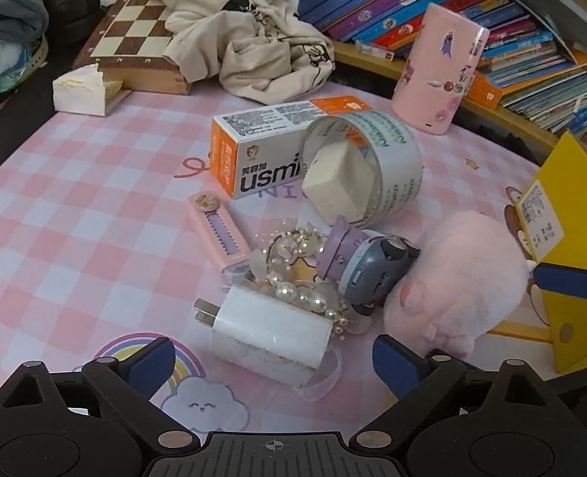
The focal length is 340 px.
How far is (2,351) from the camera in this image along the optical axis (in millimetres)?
140

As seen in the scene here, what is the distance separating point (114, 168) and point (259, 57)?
20.2 centimetres

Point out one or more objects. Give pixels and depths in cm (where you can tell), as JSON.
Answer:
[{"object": "pearl bracelet", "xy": [301, 290]}, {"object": "purple-grey toy", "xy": [365, 263], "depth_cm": 17.8}, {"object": "chessboard", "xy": [130, 36], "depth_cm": 31.4}, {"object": "white charger plug", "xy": [271, 336], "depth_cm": 14.5}, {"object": "pink sticker-covered cylinder", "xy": [440, 72], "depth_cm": 34.8}, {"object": "tape roll", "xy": [383, 163], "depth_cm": 20.0}]

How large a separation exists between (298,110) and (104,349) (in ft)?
0.731

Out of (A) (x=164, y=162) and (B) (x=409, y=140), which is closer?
(B) (x=409, y=140)

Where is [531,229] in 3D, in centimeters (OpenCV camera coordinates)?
(26.2, -1.4, 30.6)

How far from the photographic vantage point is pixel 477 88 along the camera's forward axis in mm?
440

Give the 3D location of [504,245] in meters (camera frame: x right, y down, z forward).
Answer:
(0.128, 0.002, 0.177)

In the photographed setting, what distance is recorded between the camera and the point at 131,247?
210mm

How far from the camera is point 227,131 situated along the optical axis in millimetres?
225

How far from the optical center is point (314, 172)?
23.8 cm

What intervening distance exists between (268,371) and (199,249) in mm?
97

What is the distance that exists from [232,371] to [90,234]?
0.454ft

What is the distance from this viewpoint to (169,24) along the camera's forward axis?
0.976 feet

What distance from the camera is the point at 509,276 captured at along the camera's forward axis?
16.9cm

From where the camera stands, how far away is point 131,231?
0.716 feet

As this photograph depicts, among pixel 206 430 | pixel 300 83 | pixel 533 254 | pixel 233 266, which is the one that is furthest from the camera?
pixel 300 83

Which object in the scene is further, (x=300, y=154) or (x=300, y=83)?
(x=300, y=83)
